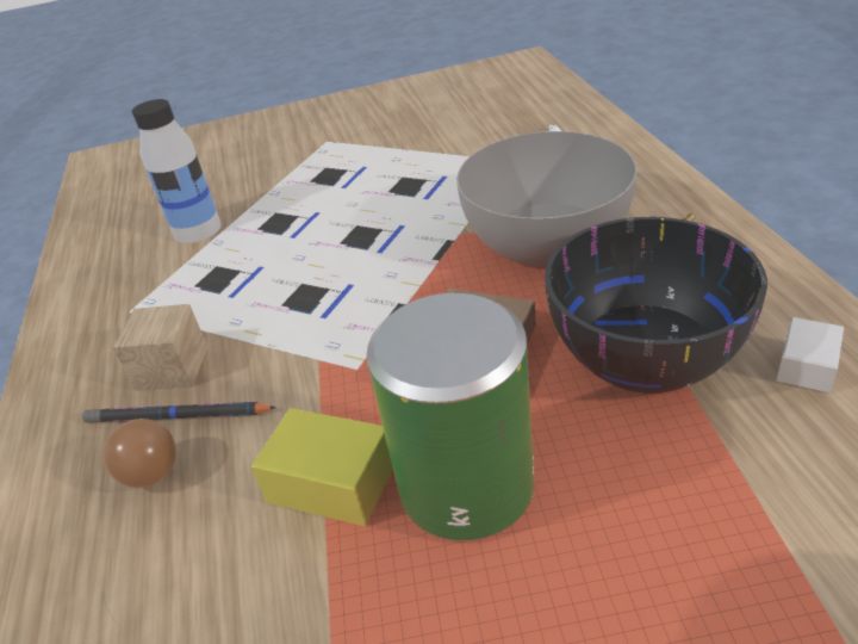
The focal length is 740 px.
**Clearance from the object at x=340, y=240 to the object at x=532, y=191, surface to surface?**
1 inch

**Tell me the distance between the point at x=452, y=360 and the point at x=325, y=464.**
4 inches

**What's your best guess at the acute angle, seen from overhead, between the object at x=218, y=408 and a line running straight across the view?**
3 deg

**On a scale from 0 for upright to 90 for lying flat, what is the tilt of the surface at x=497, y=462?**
0 deg

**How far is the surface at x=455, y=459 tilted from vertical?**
0 deg

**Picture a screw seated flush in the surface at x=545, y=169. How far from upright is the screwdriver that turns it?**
67 deg

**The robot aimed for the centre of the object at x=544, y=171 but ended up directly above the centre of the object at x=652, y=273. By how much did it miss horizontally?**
6 inches

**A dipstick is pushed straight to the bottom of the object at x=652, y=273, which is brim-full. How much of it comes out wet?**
2 inches

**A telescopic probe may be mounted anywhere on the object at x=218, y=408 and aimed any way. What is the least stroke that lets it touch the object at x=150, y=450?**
1 inch

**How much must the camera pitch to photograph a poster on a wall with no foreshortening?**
39 deg

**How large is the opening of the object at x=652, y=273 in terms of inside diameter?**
5 inches

